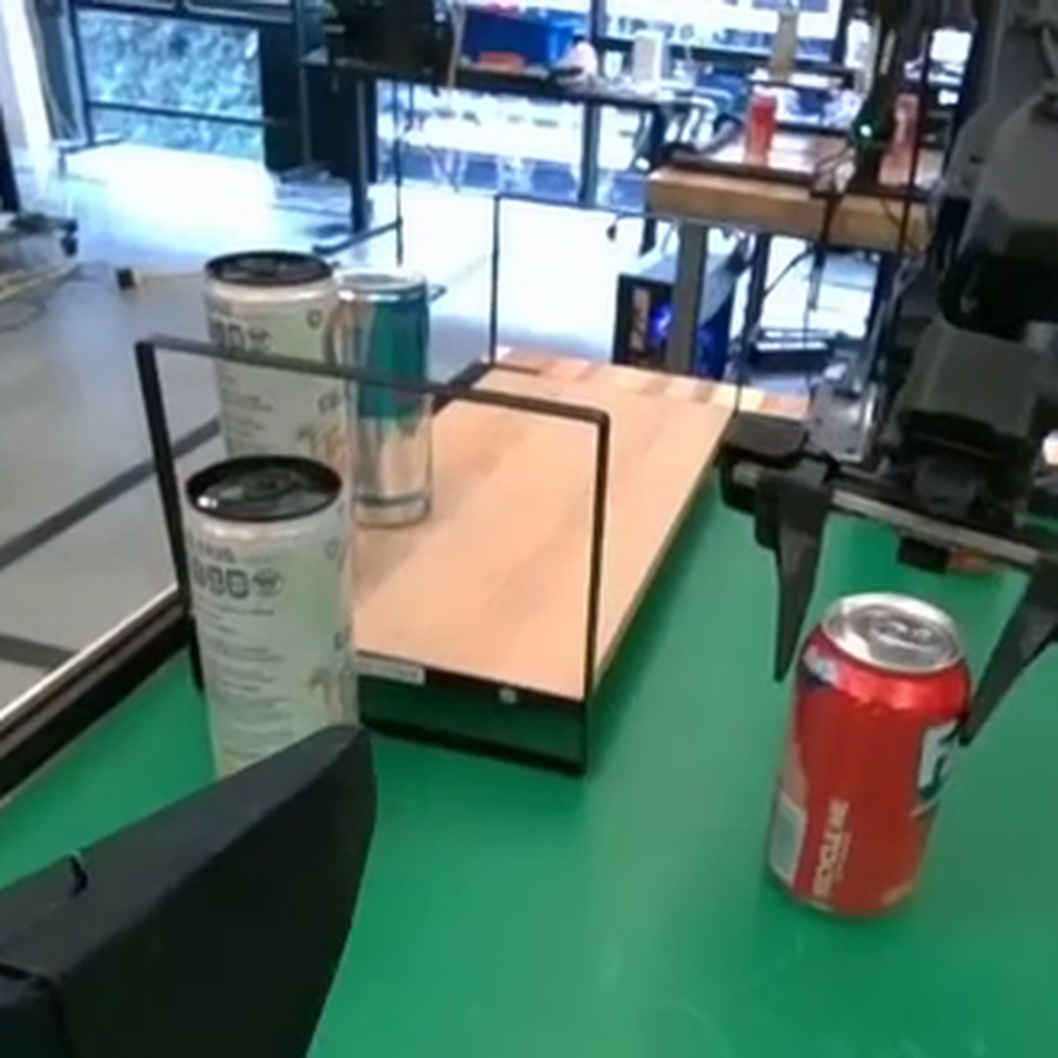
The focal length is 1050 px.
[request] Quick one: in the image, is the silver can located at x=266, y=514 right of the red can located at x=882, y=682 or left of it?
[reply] left
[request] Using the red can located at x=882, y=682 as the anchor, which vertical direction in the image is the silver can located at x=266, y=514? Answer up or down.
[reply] up
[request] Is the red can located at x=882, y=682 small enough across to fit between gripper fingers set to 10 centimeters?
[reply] yes
